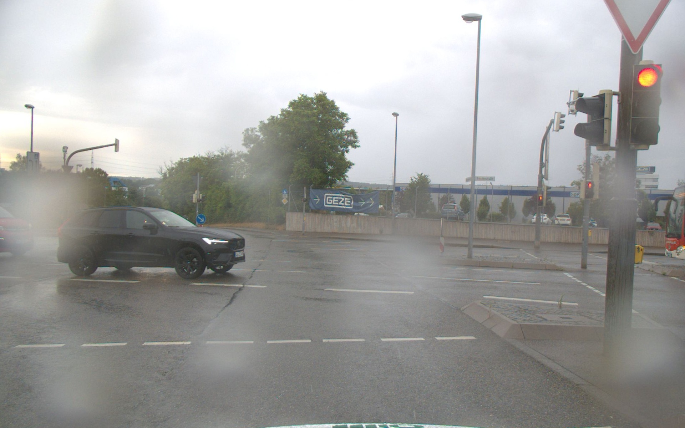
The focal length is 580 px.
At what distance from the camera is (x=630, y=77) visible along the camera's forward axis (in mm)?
6327

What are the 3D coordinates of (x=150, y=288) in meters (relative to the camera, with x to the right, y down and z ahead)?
(-3.97, 1.49, 11.58)

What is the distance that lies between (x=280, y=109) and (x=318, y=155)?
7787 mm

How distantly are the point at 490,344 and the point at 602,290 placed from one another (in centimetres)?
708

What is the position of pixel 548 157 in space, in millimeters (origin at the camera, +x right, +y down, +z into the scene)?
(10802, -2710, 31075)

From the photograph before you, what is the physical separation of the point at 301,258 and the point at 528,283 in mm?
8285

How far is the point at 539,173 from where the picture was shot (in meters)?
31.4

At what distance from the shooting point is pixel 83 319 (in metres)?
8.29

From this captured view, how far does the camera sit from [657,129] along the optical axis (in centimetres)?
604

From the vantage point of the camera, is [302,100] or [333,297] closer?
[333,297]

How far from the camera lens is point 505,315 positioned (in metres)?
7.95

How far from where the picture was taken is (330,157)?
48.0 metres

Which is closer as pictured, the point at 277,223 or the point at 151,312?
the point at 151,312

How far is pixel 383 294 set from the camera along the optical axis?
11066 millimetres

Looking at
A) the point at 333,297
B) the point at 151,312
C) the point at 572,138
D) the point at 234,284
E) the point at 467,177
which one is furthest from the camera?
the point at 467,177

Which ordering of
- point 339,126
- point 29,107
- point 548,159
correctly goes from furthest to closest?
1. point 339,126
2. point 29,107
3. point 548,159

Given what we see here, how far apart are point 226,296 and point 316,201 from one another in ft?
113

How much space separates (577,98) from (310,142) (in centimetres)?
4107

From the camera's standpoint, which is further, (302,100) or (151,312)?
(302,100)

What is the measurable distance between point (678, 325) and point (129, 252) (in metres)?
11.4

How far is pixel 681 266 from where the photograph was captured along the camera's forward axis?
18.4 meters

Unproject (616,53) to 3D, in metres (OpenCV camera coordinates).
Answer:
(2.96, -1.65, 6.35)

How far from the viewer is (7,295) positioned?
10649 millimetres
